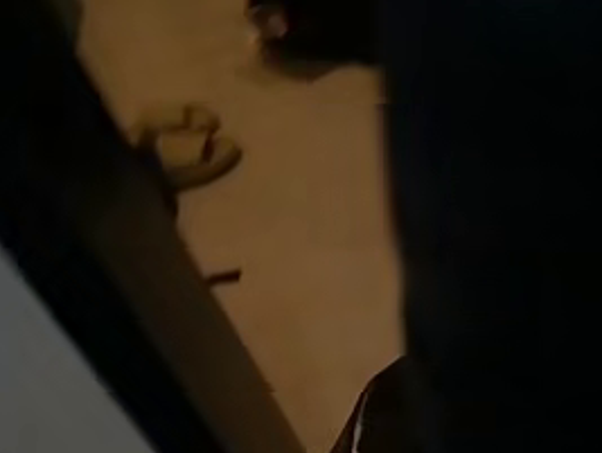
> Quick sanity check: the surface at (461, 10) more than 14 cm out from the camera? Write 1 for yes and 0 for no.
0
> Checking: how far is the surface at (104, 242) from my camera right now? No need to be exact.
The estimated depth of the surface at (104, 242) from the camera is 41 cm.
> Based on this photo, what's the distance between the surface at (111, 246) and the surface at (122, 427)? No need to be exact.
The real-world distance between the surface at (111, 246) and the surface at (122, 427) is approximately 10 cm.
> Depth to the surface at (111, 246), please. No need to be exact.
The camera is separated from the surface at (111, 246) by 42 cm.
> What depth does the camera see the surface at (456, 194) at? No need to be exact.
The surface at (456, 194) has a depth from the camera of 6 cm.
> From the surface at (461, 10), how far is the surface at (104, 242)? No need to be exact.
The actual distance between the surface at (461, 10) and the surface at (104, 242) is close to 36 cm.
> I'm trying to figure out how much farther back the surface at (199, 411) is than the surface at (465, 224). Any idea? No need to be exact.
The additional distance from the camera to the surface at (199, 411), beyond the surface at (465, 224), is 40 cm.
